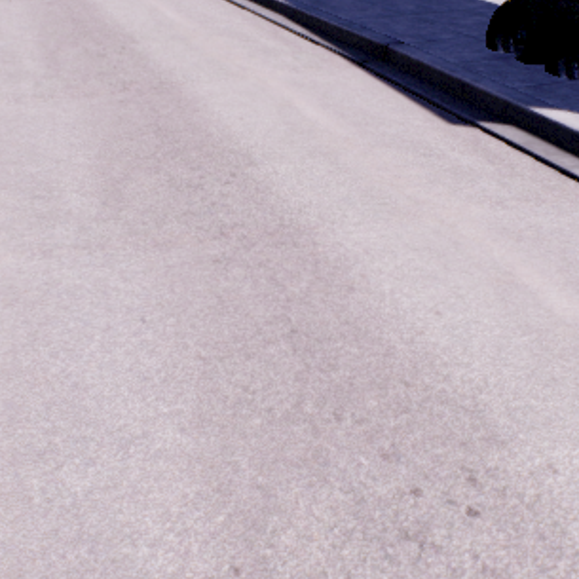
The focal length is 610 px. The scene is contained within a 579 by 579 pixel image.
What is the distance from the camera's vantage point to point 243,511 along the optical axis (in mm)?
2801

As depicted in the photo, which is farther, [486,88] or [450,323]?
[486,88]

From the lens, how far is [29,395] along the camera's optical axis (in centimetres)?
328

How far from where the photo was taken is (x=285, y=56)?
360 inches

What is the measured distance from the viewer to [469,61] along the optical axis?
8.19 m

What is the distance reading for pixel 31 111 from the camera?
6817 mm

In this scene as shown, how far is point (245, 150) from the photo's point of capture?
6.11 meters

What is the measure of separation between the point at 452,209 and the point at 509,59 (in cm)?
427

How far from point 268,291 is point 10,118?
4.36 meters

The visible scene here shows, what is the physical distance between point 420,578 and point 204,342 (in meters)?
1.74

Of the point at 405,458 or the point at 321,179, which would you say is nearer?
the point at 405,458

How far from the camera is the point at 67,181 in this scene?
5.38 m

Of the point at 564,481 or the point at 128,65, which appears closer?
the point at 564,481

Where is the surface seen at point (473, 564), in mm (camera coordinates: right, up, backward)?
(754, -1129, -2676)

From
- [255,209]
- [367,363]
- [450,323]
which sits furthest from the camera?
[255,209]

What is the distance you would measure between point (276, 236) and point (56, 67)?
18.1 feet

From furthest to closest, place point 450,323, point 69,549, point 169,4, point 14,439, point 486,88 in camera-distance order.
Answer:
point 169,4 > point 486,88 > point 450,323 > point 14,439 > point 69,549

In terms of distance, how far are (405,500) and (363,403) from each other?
60cm

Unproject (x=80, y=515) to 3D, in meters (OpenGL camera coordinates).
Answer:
(-0.94, -0.99, -2.73)

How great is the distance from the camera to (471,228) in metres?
5.00

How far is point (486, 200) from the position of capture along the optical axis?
17.8 ft

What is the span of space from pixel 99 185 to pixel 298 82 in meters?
3.76

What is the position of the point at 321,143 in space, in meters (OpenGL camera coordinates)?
(0.32, 1.57, -6.35)
